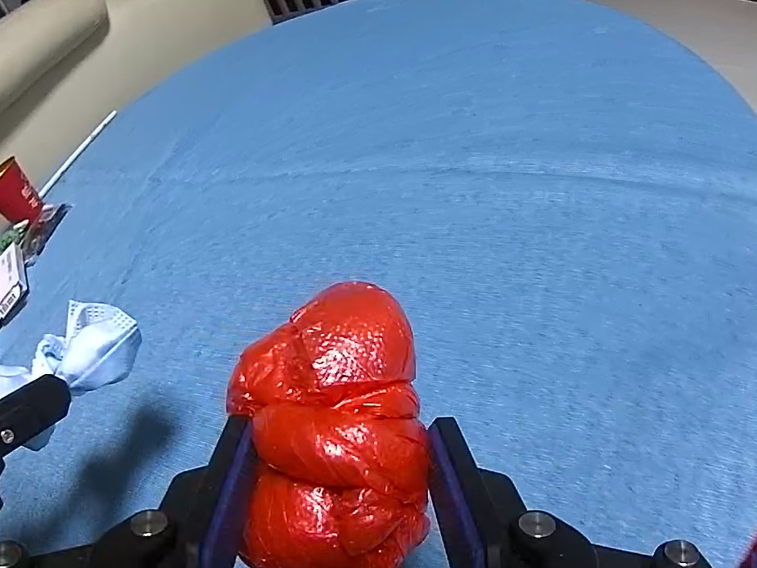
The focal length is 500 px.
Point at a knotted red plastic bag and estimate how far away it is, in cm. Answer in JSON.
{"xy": [338, 502], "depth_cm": 9.8}
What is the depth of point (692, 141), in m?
0.259
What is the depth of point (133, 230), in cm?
42.8
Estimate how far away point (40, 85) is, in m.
0.621
